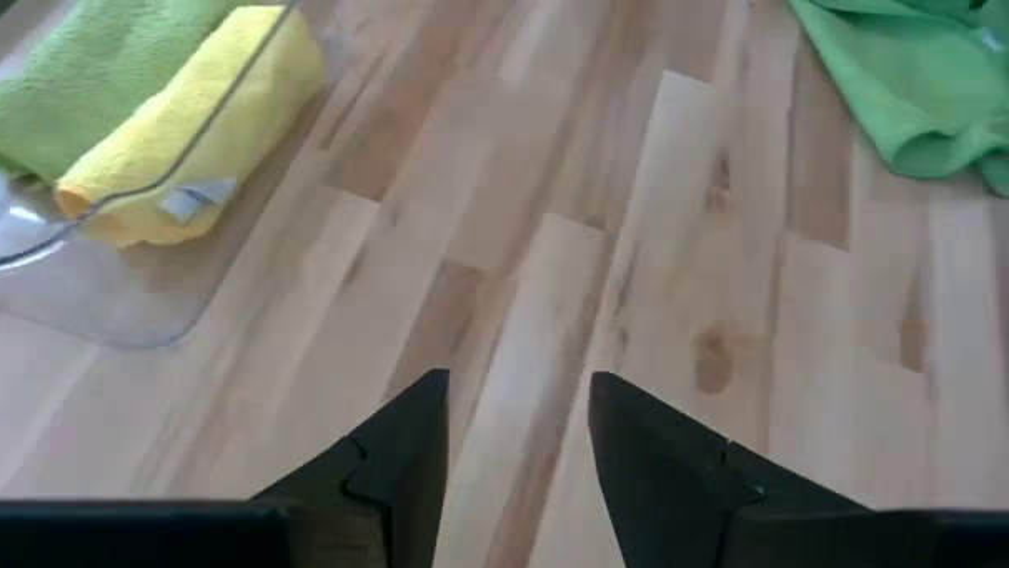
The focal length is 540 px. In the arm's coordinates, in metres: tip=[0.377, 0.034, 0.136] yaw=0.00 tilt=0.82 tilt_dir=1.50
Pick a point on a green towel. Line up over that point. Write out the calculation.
Green towel: at (104, 64)
Going straight down, the gripper lands at: (480, 493)
Error right in the image: about -0.192 m
Error up in the image: about 0.196 m
Image right, in the arm's axes = (cos(yaw), sin(yaw)) = (cos(0.00), sin(0.00)) = (1.000, 0.000)
Image up, in the arm's axes = (-sin(yaw), cos(yaw)) = (0.000, 1.000)
Move = error right * image right + error up * image up = -0.192 * (1.000, 0.000) + 0.196 * (0.000, 1.000) = (-0.192, 0.196) m
Target = tip + move = (0.377, 0.034) + (-0.192, 0.196) = (0.185, 0.230) m
Length of the move = sqrt((-0.192)^2 + 0.196^2) = 0.274 m
Lined up before the move (within 0.02 m)? 0.274 >= 0.02, so no
